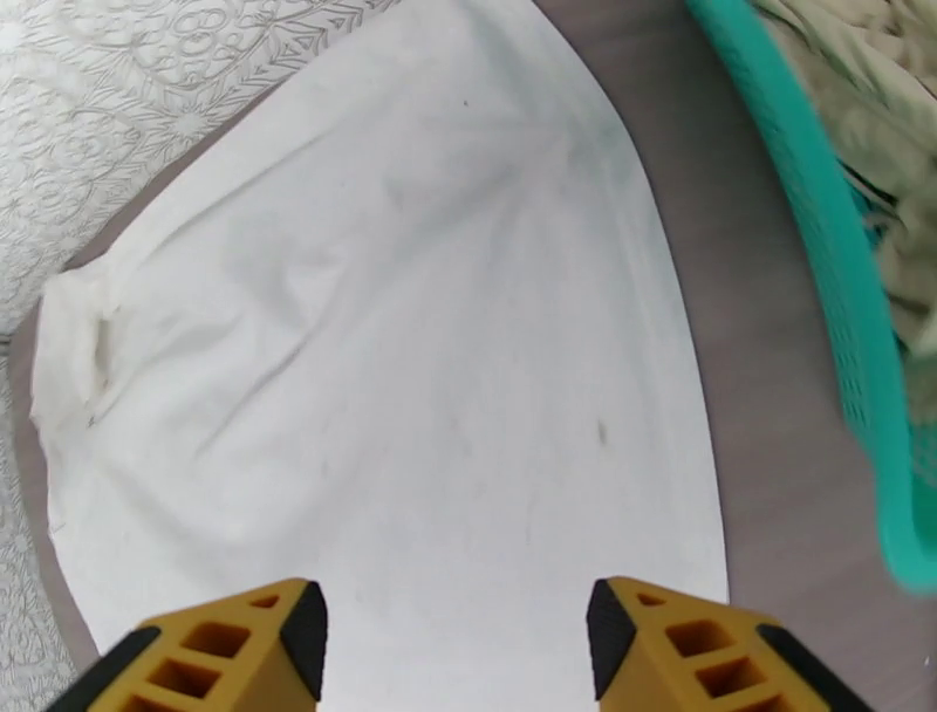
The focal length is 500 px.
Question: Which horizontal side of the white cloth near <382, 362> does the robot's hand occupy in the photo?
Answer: right

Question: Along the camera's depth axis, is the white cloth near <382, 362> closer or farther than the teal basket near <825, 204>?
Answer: farther

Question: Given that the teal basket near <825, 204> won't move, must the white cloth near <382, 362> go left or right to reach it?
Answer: right

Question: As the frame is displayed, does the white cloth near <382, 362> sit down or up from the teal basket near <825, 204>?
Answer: down

